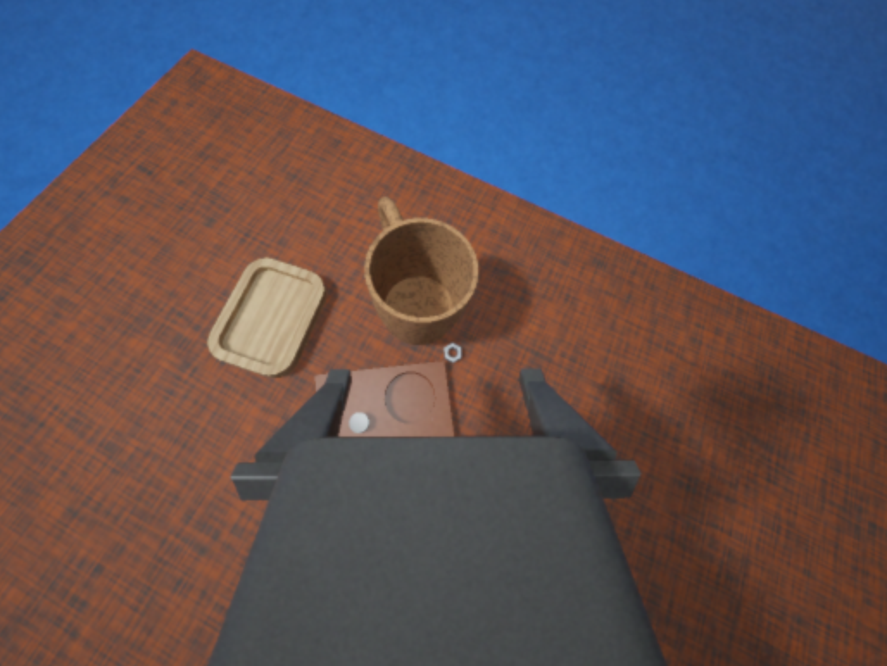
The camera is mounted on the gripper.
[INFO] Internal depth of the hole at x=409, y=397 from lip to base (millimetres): 8
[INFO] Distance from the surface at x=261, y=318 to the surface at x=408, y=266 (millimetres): 122
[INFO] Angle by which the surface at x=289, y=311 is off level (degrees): 0
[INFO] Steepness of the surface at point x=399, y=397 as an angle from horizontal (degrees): 0
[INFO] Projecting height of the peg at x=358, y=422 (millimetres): 8
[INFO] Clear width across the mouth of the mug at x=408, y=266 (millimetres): 66
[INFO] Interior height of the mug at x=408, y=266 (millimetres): 80
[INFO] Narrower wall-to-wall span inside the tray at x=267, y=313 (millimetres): 51
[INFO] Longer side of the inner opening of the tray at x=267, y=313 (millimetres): 72
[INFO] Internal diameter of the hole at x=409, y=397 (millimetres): 38
